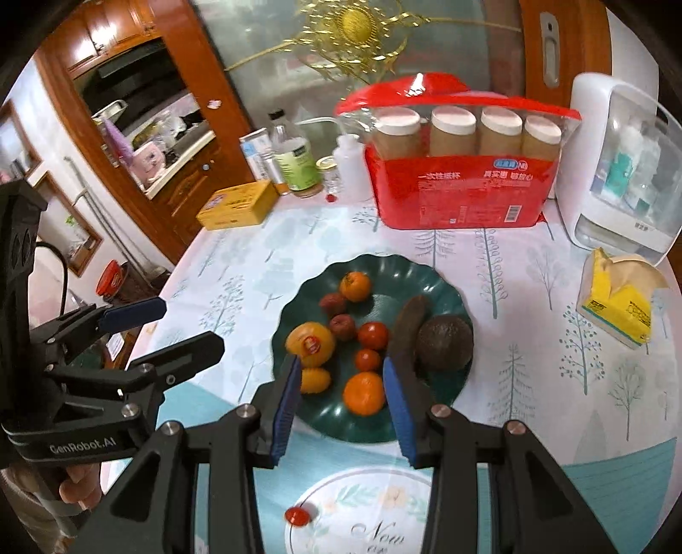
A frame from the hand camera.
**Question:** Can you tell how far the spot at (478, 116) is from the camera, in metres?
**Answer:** 0.227 m from the camera.

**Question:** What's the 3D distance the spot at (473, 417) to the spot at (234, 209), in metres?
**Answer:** I'd say 0.546 m.

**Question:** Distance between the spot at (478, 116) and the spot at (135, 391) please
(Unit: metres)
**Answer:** roughly 0.383 m

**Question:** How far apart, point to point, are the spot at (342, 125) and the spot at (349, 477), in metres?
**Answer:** Looks like 0.494 m.

